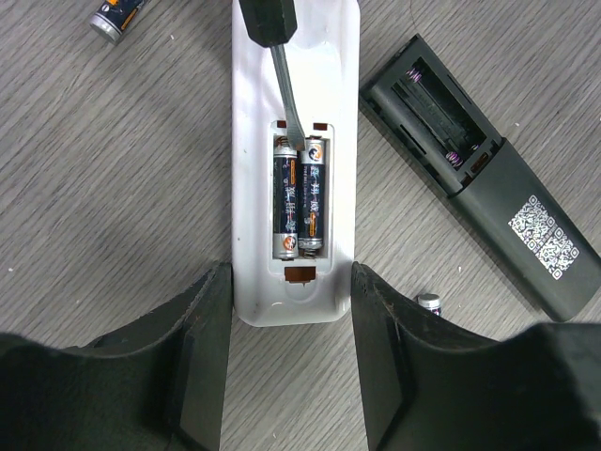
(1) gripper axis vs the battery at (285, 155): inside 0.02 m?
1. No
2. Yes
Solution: 1.
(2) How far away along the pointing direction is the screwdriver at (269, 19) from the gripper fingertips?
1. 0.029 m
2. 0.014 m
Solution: 2.
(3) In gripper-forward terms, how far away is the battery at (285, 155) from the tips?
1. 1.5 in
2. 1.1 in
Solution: 2.
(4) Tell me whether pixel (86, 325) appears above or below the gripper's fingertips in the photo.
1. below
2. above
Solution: 1.
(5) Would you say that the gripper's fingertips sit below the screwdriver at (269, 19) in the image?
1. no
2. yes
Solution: 2.
